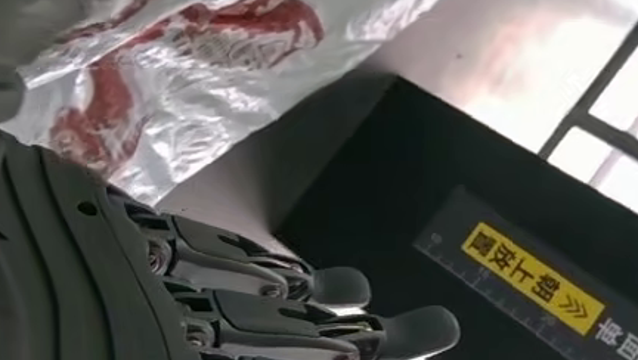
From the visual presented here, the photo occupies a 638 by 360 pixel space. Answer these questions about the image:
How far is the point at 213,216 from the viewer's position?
0.397 meters

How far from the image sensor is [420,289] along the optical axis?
38.8 centimetres

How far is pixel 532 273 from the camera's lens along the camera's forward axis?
36.4 cm

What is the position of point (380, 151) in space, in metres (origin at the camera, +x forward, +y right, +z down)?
(0.435, 0.043, -0.020)

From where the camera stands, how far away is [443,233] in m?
0.396

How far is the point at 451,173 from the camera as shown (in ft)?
1.344

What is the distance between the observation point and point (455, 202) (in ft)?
1.313

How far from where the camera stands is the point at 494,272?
0.373m

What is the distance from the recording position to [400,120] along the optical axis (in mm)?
437

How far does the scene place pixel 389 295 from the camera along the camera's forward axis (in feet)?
1.299
